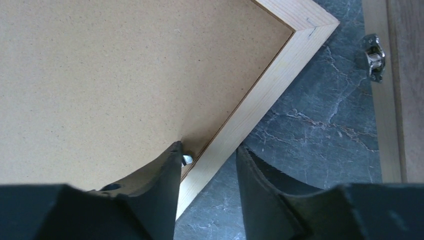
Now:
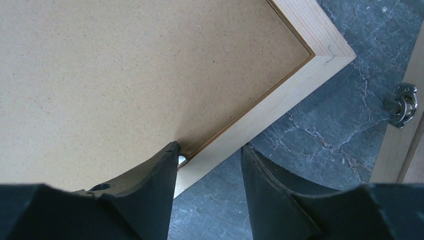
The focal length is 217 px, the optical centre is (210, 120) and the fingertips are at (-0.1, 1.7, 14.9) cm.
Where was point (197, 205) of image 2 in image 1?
[212, 218]
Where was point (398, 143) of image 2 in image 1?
[384, 98]
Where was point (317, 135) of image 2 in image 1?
[301, 116]
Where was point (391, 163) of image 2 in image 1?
[387, 121]
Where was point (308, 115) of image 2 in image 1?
[284, 99]
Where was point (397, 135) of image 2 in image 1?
[381, 90]
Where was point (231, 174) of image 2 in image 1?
[233, 179]
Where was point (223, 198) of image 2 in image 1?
[234, 206]
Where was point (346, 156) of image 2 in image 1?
[341, 128]
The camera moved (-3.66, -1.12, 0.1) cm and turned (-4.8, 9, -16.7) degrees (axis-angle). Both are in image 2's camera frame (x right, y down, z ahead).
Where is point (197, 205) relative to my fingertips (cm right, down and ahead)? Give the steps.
In image 1: (212, 218)
Lens distortion: small
Corrected for the turn = (212, 218) rotated by (4.8, -9, 16.7) degrees = (153, 190)
Shift in x = 153 − 197 = -44 px
Pixels from centre = 153 − 210 = -57 px
Depth = (focal length × move right − pixels from centre × move ahead) ÷ shift = (217 × (-3.66) − (-57) × 0.1) ÷ (-44) = (-794.22 − (-5.7)) ÷ (-44) = -788.52 ÷ (-44) = 17.9 cm
Right of the camera = (x − centre x) × depth ÷ focal length = (197 − 210) × 17.9 ÷ 217 = -1.1 cm
Down from the camera = (y − centre y) × depth ÷ focal length = (205 − 120) × 17.9 ÷ 217 = 7.0 cm
Offset = (right, down, depth) − fingertips = (-1.1, 7.0, 17.9) − (-0.1, 1.7, 14.9) = (-1.0, 5.3, 3.0) cm
Between the fingers? no
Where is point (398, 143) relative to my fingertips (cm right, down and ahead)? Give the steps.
In image 1: (384, 98)
Lens distortion: small
Corrected for the turn = (384, 98) rotated by (4.8, -9, 16.7) degrees = (336, 124)
Shift in x = 336 − 398 = -62 px
Pixels from centre = 336 − 210 = 126 px
Depth = (focal length × move right − pixels from centre × move ahead) ÷ shift = (217 × (-3.66) − 126 × 0.1) ÷ (-62) = (-794.22 − 12.6) ÷ (-62) = -806.82 ÷ (-62) = 13.0 cm
Right of the camera = (x − centre x) × depth ÷ focal length = (398 − 210) × 13.0 ÷ 217 = 11.3 cm
Down from the camera = (y − centre y) × depth ÷ focal length = (143 − 120) × 13.0 ÷ 217 = 1.4 cm
Offset = (right, down, depth) − fingertips = (11.3, 1.4, 13.0) − (-0.1, 1.7, 14.9) = (11.4, -0.3, -1.9) cm
Between the fingers? no
